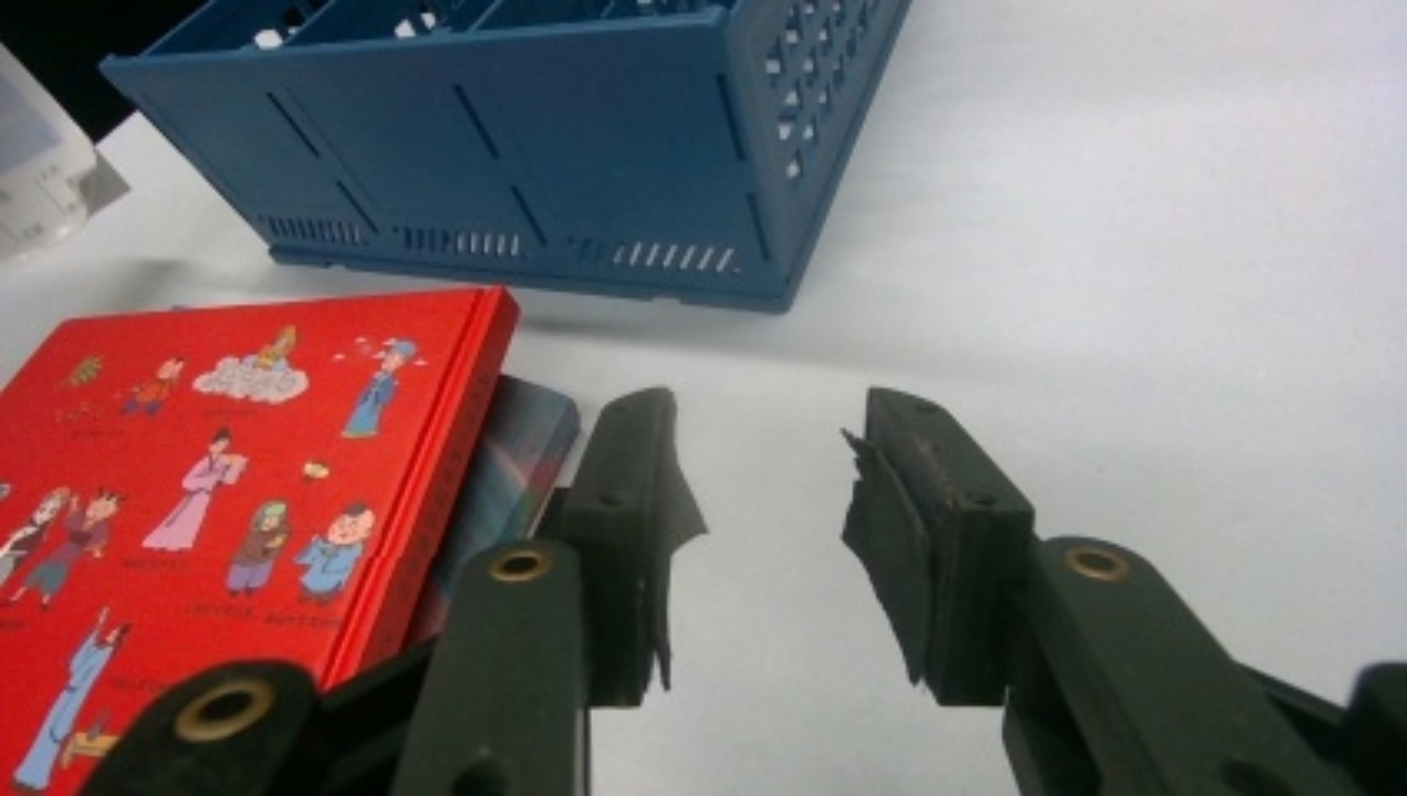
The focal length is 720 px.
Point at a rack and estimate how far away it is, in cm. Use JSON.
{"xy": [549, 134], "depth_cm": 20.7}
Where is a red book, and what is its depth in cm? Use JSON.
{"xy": [233, 482], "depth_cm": 18.5}
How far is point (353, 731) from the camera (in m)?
0.062
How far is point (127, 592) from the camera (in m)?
0.173
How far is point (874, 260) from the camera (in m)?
0.237
